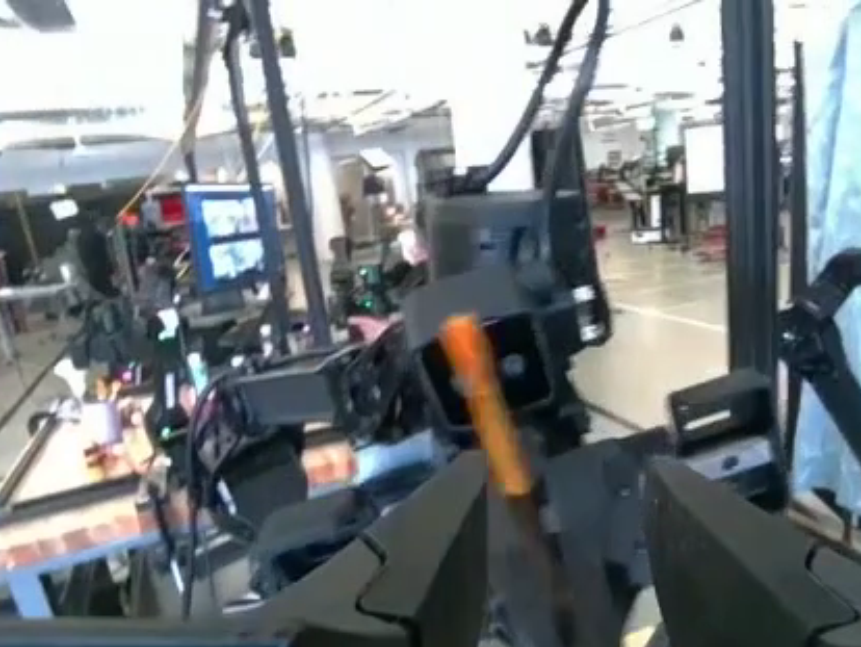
Q1. If I wanted my jaws lined up with the brush at x=489, y=425, how far would I slide sideways? Reply in plain English.
A1. 17 millimetres left.

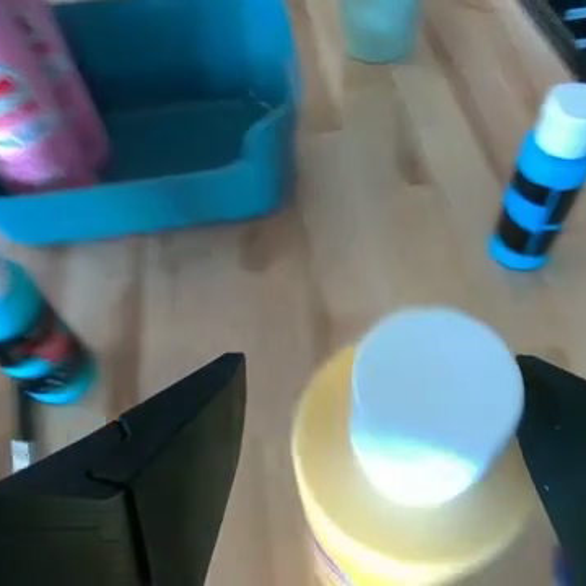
Q2. If I wanted my jaws lined up with the yellow bottle at x=412, y=438, how far would I slide sideways? Reply in plain English.
A2. 2 millimetres right.

